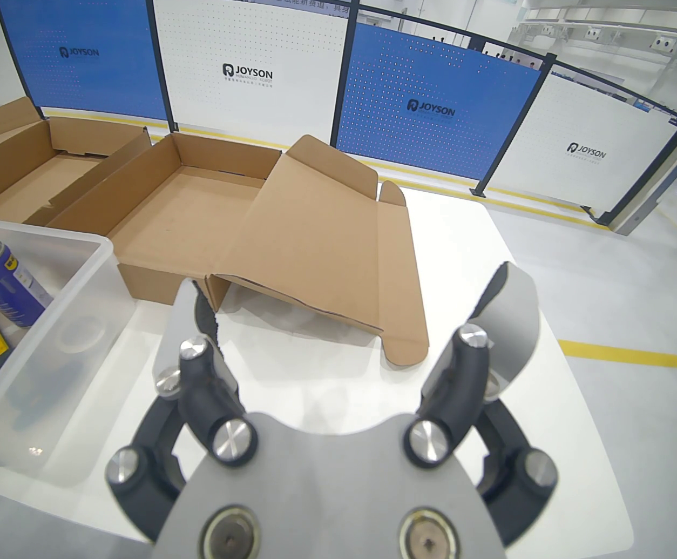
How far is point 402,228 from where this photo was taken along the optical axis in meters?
0.47

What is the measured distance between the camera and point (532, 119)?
1984mm

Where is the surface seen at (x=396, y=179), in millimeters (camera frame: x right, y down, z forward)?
(538, -917, 2333)

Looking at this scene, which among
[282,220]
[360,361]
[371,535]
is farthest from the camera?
[282,220]

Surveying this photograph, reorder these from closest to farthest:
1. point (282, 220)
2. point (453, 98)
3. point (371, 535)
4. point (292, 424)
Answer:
point (371, 535) → point (292, 424) → point (282, 220) → point (453, 98)

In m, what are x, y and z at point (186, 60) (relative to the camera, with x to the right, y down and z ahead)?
(-1.225, -1.759, 1.875)

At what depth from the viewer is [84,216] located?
316 millimetres

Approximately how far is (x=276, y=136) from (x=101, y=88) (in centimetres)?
165.0

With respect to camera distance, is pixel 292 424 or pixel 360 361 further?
pixel 360 361

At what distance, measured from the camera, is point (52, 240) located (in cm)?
22.9

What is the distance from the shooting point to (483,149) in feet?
7.31

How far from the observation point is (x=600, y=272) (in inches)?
75.06

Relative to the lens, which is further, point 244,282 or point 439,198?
point 439,198

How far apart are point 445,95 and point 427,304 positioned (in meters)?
2.30

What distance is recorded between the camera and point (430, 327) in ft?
1.14

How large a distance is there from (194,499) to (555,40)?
395.2cm

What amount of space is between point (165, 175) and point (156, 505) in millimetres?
547

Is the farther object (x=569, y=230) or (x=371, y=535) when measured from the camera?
(x=569, y=230)

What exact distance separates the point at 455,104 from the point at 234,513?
2614 millimetres

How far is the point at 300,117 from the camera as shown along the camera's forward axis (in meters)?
2.17

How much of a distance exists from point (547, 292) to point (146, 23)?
349.3 cm

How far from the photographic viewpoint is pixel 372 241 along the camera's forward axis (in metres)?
0.42

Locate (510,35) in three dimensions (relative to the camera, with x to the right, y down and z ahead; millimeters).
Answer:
(1697, -2384, 2242)
